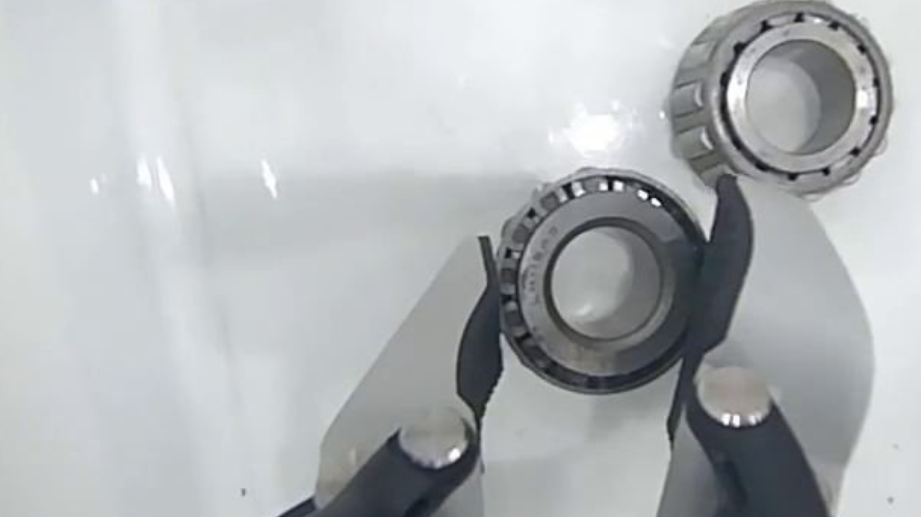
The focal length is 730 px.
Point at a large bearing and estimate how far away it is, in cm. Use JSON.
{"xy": [782, 89], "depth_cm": 13.9}
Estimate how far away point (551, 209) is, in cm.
13.1
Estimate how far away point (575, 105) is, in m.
0.14
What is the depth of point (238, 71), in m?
0.14
